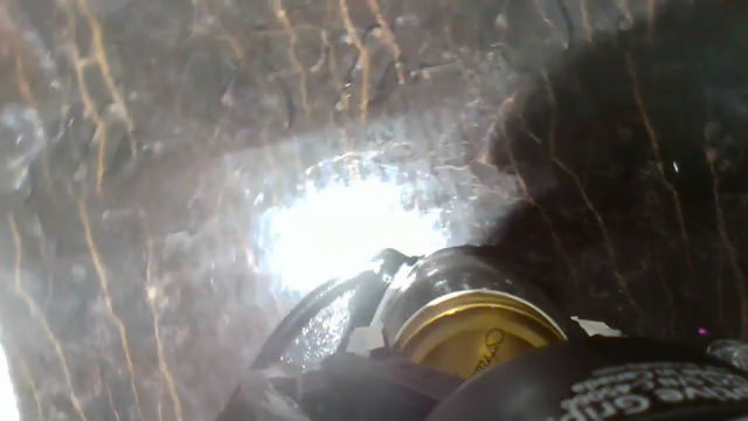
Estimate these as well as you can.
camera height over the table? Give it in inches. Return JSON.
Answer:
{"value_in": 10.8}
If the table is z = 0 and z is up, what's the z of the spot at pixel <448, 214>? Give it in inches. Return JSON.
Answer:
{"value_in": 0.0}
